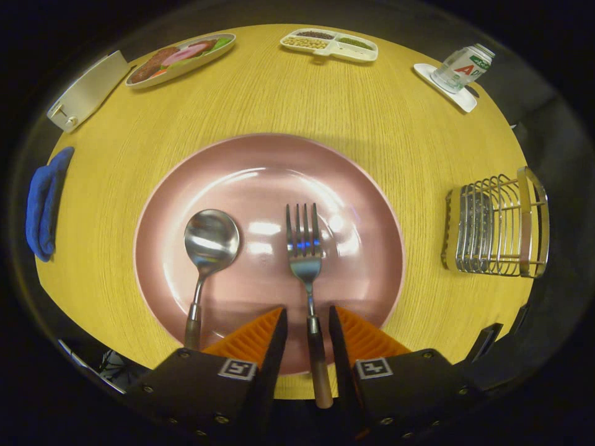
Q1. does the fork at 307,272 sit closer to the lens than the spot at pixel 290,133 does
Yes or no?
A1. yes

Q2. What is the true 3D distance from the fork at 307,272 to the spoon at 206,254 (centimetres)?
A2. 7.7 centimetres

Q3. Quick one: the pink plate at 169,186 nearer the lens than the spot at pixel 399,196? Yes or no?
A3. yes

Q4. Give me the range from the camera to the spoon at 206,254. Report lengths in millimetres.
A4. 140 millimetres

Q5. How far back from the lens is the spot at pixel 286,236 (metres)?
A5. 0.154 metres

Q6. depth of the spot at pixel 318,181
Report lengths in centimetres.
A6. 15.7 centimetres

